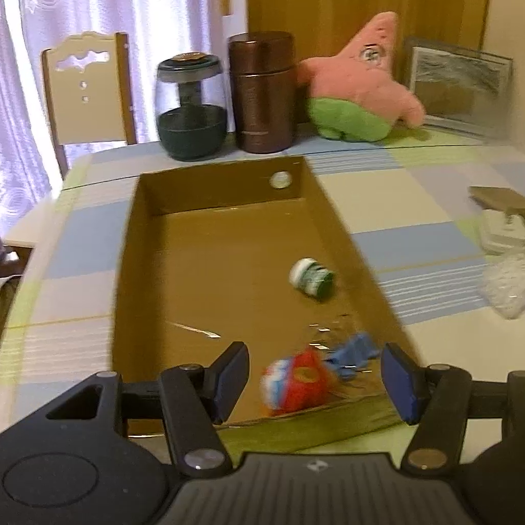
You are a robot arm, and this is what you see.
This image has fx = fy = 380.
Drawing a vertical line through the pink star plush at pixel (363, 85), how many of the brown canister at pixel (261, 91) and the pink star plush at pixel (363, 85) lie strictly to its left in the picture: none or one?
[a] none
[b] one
b
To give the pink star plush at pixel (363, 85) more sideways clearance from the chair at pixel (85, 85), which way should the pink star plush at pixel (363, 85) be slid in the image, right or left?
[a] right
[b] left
a
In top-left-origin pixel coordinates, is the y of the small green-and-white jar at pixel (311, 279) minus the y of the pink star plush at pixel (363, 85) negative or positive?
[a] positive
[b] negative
a
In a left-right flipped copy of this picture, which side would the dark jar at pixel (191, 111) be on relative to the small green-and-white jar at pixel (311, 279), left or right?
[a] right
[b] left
a
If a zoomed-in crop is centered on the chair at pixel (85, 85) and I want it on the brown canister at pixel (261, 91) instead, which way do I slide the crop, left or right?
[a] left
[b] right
b
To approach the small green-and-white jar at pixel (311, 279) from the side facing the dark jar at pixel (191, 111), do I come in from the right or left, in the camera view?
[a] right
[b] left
b
